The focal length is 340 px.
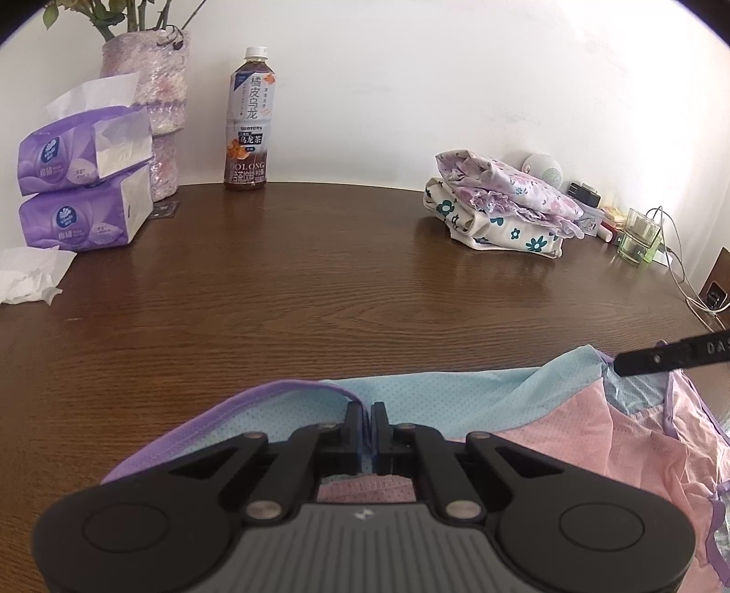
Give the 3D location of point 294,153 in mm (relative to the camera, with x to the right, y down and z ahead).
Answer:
(-109, -273, 468)

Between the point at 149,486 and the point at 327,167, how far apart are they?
20.91 inches

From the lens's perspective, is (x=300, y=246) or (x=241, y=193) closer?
(x=300, y=246)

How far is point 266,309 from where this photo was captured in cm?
23.4

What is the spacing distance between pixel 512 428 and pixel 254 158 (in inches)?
17.31

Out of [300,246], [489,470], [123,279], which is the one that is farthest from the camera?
[300,246]

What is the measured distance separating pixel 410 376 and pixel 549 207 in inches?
12.47

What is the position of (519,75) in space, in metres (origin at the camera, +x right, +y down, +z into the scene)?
(0.283, -0.466, 0.443)

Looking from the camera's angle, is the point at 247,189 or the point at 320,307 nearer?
the point at 320,307

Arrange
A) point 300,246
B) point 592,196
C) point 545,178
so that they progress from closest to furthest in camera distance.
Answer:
point 300,246 → point 545,178 → point 592,196

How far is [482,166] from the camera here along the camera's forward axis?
1.073 feet

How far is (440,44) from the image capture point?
39.2cm

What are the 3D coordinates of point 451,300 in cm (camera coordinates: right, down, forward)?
(7.4, -2.5, 28.3)

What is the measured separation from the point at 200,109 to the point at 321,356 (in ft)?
1.394

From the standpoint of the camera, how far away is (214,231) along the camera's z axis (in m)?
0.319

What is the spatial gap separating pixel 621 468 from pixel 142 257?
0.422m

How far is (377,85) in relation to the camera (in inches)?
16.81

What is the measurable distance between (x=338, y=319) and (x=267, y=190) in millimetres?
300

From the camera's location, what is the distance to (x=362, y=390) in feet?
0.565

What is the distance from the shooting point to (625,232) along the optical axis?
0.551 metres

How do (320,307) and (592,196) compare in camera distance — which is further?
(592,196)

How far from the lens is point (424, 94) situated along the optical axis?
45.1 centimetres

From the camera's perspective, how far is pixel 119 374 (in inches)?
6.48
